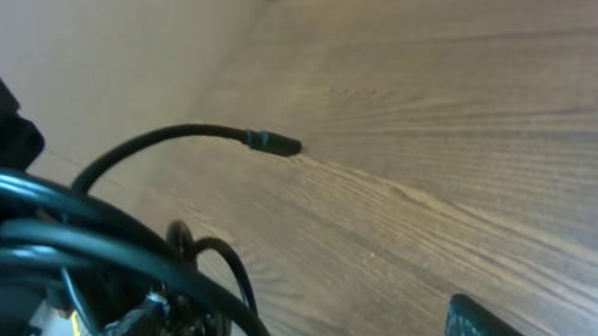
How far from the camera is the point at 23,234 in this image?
11.3 centimetres

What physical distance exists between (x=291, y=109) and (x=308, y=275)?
1.048 ft

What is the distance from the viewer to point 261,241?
1.835ft

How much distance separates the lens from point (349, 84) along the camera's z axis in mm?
607

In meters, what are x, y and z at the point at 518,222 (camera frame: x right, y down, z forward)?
(0.190, 0.047, 0.329)

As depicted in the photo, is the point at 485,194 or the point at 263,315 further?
the point at 263,315

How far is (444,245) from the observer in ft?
1.198

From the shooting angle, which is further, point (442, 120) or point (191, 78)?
point (191, 78)

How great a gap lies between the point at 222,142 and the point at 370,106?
37.0 centimetres

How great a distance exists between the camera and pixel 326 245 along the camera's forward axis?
0.471 m

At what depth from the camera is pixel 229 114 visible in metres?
0.854

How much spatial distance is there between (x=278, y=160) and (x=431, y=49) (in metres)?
0.281

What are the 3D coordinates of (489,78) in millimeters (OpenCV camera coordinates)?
(212, -100, 426)

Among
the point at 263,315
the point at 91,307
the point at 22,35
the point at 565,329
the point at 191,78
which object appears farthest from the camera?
the point at 191,78

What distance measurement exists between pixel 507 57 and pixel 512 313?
0.275 meters

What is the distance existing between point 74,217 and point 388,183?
1.222ft

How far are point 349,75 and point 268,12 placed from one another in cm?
49.4

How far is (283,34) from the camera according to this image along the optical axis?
2.881 feet

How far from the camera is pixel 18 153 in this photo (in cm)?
17.0

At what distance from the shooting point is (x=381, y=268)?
15.79 inches

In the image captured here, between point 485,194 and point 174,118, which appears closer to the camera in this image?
point 485,194

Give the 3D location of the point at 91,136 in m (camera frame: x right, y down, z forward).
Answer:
(-0.461, -0.070, 0.900)

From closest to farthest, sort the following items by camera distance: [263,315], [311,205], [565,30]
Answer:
[565,30], [263,315], [311,205]
